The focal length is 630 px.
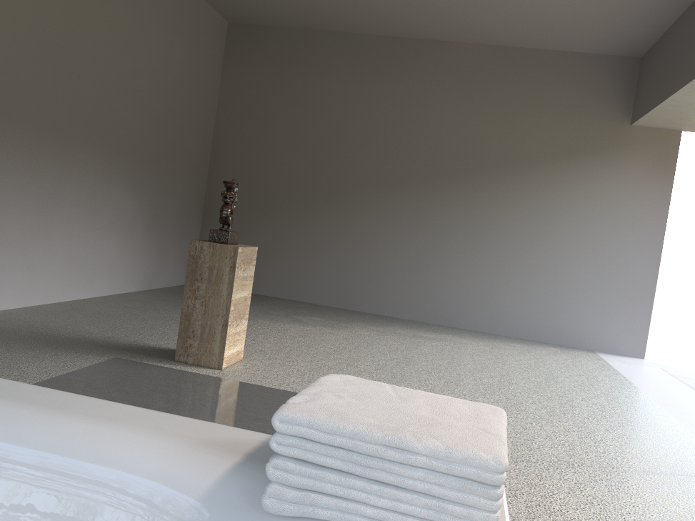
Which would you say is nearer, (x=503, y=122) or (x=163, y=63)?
(x=163, y=63)

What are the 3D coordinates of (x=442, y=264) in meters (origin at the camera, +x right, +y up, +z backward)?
(1.02, -0.05, -6.78)

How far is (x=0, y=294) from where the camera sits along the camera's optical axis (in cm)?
426

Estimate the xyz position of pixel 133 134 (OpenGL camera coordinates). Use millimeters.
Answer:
(-1887, 1111, -5586)

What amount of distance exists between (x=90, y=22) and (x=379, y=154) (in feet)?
10.4

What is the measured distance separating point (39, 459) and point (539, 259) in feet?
20.1

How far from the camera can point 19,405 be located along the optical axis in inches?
43.1

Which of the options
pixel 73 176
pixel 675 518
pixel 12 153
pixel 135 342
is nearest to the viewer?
pixel 675 518

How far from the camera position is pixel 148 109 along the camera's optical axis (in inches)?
227

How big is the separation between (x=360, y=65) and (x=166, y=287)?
316cm

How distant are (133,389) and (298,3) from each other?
455 cm

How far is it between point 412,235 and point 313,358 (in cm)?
294

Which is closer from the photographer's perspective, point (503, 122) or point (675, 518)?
point (675, 518)

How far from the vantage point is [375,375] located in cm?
396

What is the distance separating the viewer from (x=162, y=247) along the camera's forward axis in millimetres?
6436

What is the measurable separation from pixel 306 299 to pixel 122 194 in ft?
7.79

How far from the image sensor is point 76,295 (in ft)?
16.8

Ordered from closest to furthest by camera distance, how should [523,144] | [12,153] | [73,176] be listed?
[12,153]
[73,176]
[523,144]

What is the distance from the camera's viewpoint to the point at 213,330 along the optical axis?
3.55 meters

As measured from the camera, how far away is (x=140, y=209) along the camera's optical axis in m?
5.89

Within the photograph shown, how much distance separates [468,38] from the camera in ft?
21.4

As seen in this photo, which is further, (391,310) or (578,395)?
(391,310)

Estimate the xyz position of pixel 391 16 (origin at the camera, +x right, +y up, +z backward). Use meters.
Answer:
(0.43, 2.39, -6.20)
